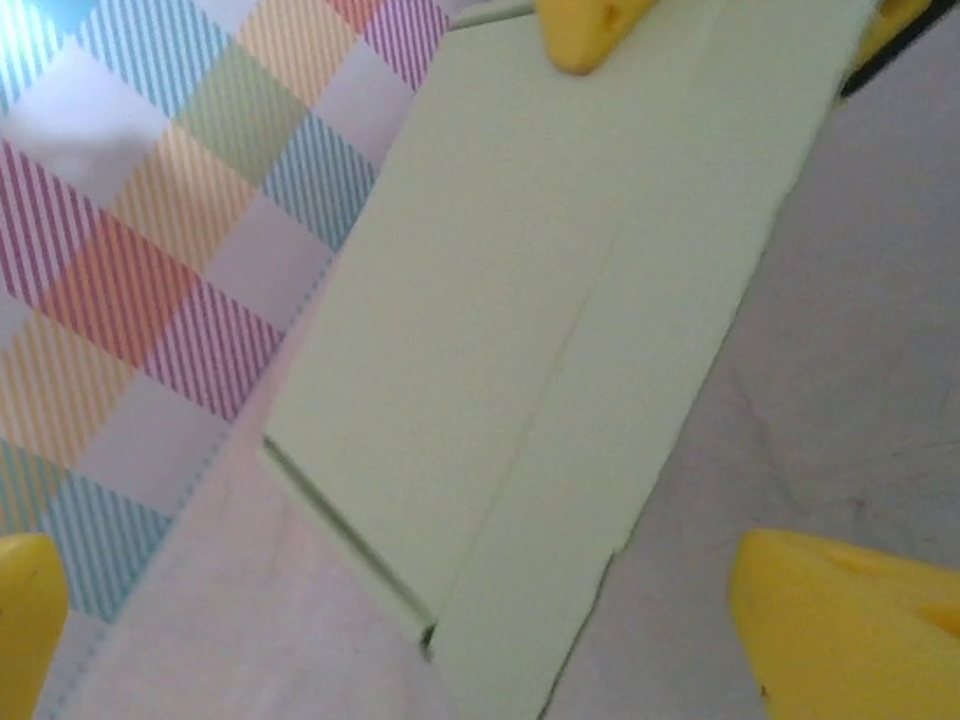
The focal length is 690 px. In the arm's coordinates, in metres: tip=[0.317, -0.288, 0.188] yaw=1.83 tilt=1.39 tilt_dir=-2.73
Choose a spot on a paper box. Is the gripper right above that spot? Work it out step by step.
Paper box: at (552, 251)
Spot straight below the gripper: (525, 646)
Gap right in the image ~ 0.028 m
Gap up in the image ~ 0.068 m
Image right, in the arm's axes = (cos(yaw), sin(yaw)) = (cos(1.83), sin(1.83)) = (-0.256, 0.967)
Image up, in the arm's axes = (-sin(yaw), cos(yaw)) = (-0.967, -0.256)
Move = gap right * image right + gap up * image up = 0.028 * (-0.256, 0.967) + 0.068 * (-0.967, -0.256) = (-0.073, 0.010) m
Goal = tip + move = (0.317, -0.288) + (-0.073, 0.010) = (0.244, -0.278) m
Length of the move = sqrt((-0.073)**2 + 0.010**2) = 0.074 m
Lined up (within 0.02 m)? 0.074 >= 0.02, so no
